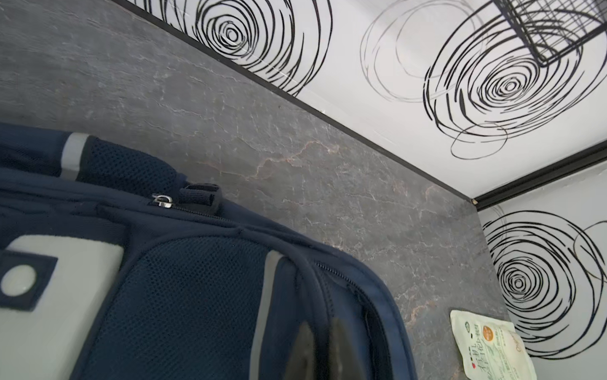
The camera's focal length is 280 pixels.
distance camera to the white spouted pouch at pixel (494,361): 0.51 m
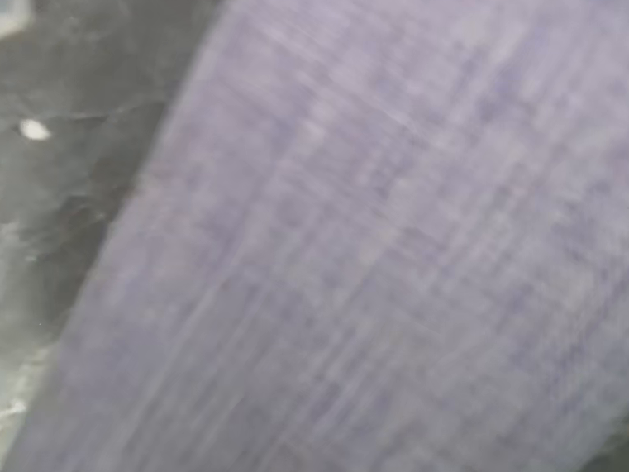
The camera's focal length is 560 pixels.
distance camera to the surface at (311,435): 0.07 m
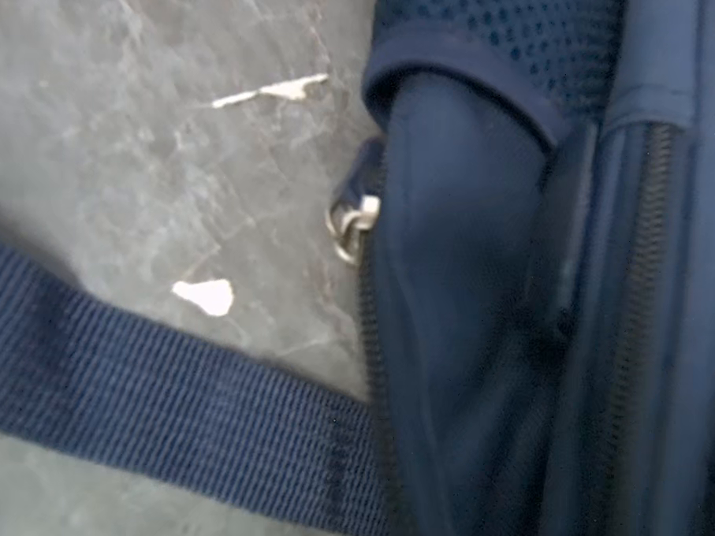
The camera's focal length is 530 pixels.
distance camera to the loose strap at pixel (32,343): 0.11 m
